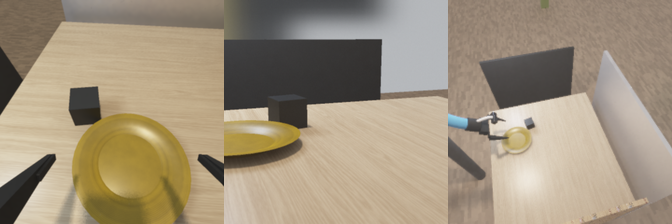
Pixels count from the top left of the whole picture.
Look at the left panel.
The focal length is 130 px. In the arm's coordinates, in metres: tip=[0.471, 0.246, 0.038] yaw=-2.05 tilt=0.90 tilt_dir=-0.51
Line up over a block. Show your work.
Block: pixel (84, 106)
Going straight down, the gripper lands at: (117, 180)
Error right in the picture ≈ -0.054 m
Error up in the picture ≈ 0.105 m
Picture right, in the arm's axes = (cos(yaw), sin(yaw)) = (cos(-2.05), sin(-2.05)) = (-0.461, -0.887)
Picture up, in the arm's axes = (-sin(yaw), cos(yaw)) = (0.887, -0.461)
Move = error right · picture right + error up · picture up = -0.054 · (-0.461, -0.887) + 0.105 · (0.887, -0.461) = (0.118, -0.001) m
Target = tip + move = (0.471, 0.246) + (0.118, -0.001) = (0.589, 0.245) m
Distance to move = √(0.118² + (-0.001)²) = 0.118 m
Lined up before moving (within 0.02 m)? 0.118 ≥ 0.02, so no
